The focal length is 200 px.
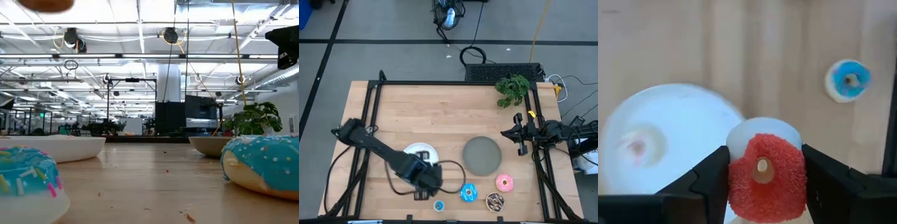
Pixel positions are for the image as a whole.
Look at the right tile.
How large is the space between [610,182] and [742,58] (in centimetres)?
22.9

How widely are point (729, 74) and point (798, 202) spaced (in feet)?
0.611

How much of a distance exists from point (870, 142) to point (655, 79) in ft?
0.941

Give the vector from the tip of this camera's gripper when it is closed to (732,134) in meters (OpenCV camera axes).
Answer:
(-0.015, -0.009, -0.009)

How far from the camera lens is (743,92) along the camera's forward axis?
25.3 cm

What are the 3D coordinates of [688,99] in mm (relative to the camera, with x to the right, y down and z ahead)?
(-71, -15, 242)

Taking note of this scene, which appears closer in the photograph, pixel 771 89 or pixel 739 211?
pixel 739 211

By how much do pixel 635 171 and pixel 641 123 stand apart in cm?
6.3

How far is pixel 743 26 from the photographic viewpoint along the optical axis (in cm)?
24.0

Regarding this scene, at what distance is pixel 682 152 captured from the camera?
25.3 centimetres

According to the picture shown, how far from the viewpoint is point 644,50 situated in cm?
24.5

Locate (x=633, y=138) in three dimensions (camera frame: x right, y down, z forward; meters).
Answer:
(-0.141, 0.033, 0.244)

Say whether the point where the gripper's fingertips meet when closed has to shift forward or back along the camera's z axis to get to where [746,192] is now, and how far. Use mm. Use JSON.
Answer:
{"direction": "back", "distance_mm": 19}

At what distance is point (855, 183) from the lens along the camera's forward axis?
2.49 inches

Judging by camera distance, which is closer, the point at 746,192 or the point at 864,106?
the point at 746,192

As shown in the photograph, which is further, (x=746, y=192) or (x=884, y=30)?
(x=884, y=30)

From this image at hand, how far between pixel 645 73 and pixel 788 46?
0.591 ft

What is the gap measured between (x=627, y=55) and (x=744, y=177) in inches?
9.38

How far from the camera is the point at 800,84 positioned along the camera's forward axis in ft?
0.822

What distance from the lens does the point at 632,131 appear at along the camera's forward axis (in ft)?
0.799

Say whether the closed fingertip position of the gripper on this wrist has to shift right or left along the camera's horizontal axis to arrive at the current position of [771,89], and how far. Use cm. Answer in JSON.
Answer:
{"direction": "right", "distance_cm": 2.1}

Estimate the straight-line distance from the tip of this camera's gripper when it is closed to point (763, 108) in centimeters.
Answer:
14.9

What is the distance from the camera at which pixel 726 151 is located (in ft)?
0.309

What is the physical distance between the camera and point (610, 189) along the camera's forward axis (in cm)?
27.6

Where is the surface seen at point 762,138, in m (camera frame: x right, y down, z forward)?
(0.007, 0.012, 0.092)
